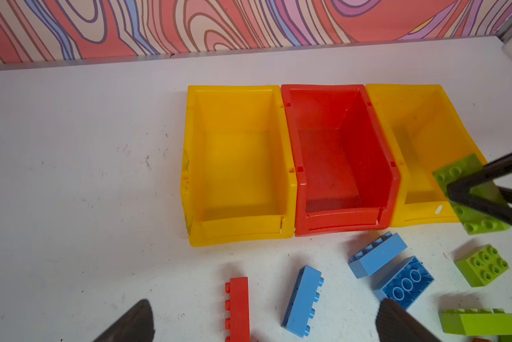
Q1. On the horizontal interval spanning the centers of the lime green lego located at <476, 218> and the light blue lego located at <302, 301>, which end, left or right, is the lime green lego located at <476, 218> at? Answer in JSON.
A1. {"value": "right"}

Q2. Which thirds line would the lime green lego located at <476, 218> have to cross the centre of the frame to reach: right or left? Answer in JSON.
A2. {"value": "left"}

